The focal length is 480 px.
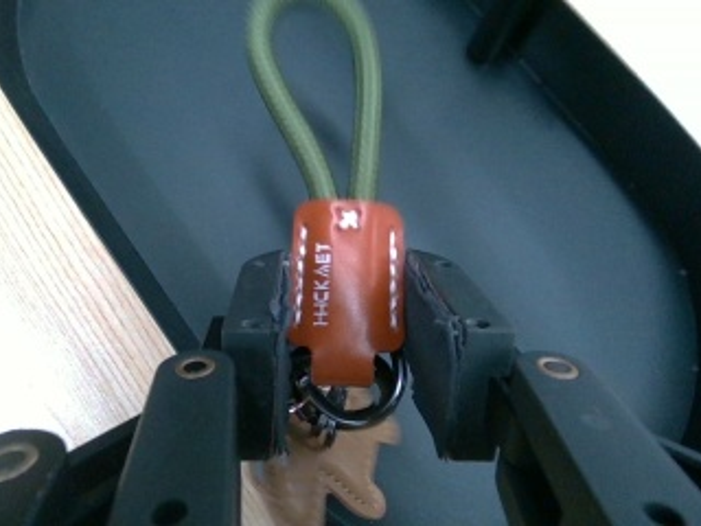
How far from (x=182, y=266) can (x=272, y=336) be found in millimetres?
91

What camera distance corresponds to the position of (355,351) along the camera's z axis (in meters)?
0.090

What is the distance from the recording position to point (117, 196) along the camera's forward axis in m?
0.156

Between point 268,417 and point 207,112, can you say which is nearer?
point 268,417

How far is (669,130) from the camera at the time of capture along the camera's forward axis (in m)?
0.148

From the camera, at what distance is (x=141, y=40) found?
0.166 meters

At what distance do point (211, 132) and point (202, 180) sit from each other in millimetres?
18

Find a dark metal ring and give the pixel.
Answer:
[347,402]

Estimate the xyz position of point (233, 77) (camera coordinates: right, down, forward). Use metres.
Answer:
(-0.042, -0.066, 0.166)

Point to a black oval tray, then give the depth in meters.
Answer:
(553,220), 0.168 meters

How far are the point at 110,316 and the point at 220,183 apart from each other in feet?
0.187

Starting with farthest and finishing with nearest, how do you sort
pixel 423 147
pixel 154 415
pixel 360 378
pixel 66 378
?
pixel 423 147 > pixel 66 378 > pixel 360 378 > pixel 154 415

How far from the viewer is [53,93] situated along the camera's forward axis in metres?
0.160

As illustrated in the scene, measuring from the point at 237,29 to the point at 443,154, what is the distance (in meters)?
0.087

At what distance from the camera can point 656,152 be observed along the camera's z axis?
0.508ft

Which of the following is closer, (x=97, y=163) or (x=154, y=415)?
(x=154, y=415)

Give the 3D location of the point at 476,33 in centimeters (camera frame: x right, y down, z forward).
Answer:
(4.3, -8.0, 16.9)

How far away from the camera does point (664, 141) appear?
0.492ft

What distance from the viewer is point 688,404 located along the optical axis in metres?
0.160
